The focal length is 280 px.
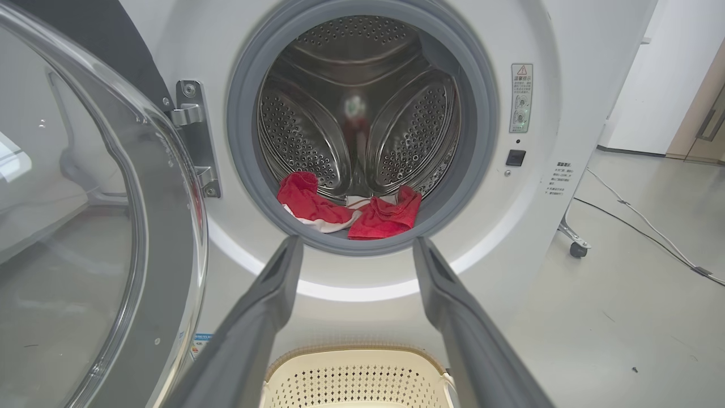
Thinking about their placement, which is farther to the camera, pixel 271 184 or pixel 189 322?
pixel 271 184

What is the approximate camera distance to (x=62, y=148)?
142mm

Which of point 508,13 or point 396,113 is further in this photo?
point 396,113

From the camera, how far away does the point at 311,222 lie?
362 mm

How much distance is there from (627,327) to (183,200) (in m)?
0.945

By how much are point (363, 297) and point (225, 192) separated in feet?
0.746

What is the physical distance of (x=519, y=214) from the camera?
33.8cm

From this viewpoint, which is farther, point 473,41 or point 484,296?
point 484,296

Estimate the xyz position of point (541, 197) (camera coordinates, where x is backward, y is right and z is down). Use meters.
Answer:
(-0.325, 0.216, -0.005)

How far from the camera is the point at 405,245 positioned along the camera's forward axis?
14.37 inches

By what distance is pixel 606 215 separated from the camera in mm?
1171

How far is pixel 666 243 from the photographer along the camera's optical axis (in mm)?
994

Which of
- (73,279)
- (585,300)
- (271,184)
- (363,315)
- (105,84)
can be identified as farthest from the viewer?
(585,300)

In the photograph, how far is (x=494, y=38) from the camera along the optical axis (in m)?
0.257

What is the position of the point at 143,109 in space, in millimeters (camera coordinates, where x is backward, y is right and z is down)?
(-138, -111, -48)

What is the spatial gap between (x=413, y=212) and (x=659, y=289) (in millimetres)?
935

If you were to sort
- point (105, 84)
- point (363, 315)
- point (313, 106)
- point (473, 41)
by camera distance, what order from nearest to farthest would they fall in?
1. point (105, 84)
2. point (473, 41)
3. point (363, 315)
4. point (313, 106)

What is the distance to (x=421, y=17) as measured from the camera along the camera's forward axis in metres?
0.243

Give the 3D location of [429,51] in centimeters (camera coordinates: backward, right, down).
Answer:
(-29.6, 7.5, -16.3)

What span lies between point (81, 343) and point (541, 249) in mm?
468

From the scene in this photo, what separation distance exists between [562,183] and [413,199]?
0.596 feet

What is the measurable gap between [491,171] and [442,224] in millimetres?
86

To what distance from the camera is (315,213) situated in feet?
1.256
